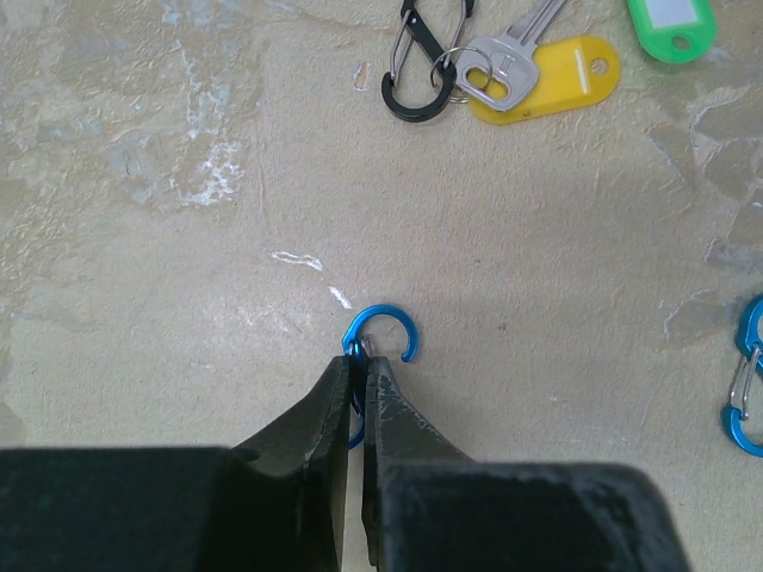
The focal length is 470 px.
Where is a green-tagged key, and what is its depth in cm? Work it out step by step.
Location: (674, 29)
Opposite edges: (637, 31), (715, 31)
Span in the image = 715 - 637 = 78 px
Real span ≈ 2.2 cm
Depth = focal length * real span / span in the image = 470 * 2.2 / 78 = 13.3 cm
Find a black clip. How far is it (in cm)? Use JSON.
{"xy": [420, 35], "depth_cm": 14.7}
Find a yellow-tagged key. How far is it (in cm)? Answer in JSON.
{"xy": [578, 66], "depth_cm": 14.6}
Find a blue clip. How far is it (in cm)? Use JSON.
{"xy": [730, 416], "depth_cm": 14.2}
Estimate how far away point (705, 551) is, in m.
0.147
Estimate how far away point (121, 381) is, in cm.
15.8
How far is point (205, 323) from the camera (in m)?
0.156
